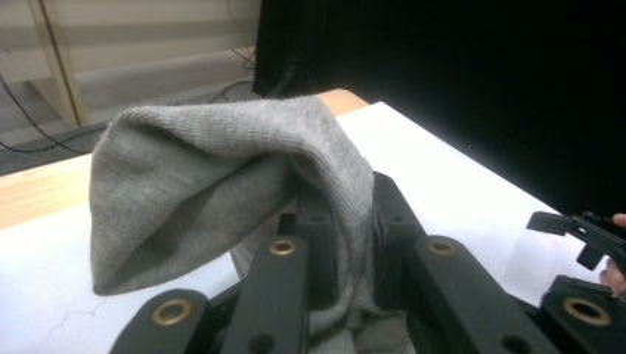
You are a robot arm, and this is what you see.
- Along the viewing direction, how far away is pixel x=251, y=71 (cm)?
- 202.2 cm
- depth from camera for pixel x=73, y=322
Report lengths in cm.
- 25.2 cm
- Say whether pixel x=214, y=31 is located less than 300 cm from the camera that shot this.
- Yes
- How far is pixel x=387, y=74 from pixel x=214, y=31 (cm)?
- 85.0 cm
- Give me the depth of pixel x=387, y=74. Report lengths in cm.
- 121.6 cm
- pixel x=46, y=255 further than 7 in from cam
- Yes
